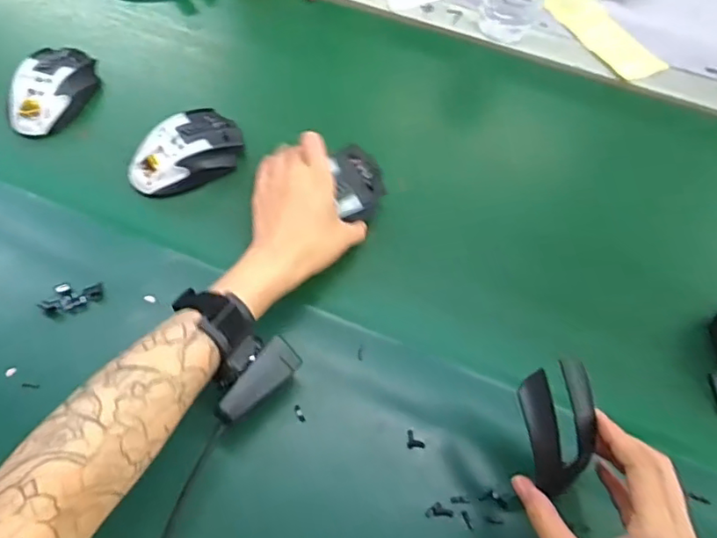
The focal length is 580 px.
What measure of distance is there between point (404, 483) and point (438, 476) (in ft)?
0.09

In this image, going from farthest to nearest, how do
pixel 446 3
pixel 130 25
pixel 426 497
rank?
1. pixel 446 3
2. pixel 130 25
3. pixel 426 497

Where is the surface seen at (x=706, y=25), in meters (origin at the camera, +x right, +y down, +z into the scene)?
(0.415, -0.294, 0.717)

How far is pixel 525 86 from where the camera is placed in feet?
2.28

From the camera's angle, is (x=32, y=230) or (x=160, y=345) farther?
(x=32, y=230)

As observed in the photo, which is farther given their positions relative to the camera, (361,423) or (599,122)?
(599,122)

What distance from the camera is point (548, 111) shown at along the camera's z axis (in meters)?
0.70

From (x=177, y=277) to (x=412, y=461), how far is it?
246mm

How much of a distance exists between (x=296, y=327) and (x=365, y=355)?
63 millimetres

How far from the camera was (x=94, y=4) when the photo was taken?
65.7cm

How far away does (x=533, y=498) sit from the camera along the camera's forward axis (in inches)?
15.83

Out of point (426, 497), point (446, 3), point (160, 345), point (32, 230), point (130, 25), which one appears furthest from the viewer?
point (446, 3)

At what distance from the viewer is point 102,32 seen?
0.63m

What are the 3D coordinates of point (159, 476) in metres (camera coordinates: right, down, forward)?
(-0.140, 0.143, 0.403)

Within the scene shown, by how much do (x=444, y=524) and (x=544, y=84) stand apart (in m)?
0.49

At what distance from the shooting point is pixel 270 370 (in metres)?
0.42

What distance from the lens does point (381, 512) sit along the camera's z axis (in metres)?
0.44

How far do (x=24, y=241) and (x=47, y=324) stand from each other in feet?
0.29

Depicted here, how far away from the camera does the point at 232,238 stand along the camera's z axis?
20.83 inches

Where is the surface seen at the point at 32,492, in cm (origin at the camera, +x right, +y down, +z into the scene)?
(-17.1, 11.7, 29.7)

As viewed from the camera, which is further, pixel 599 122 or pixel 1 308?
pixel 599 122

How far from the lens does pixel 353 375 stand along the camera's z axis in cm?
48.1

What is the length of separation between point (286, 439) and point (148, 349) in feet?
0.45
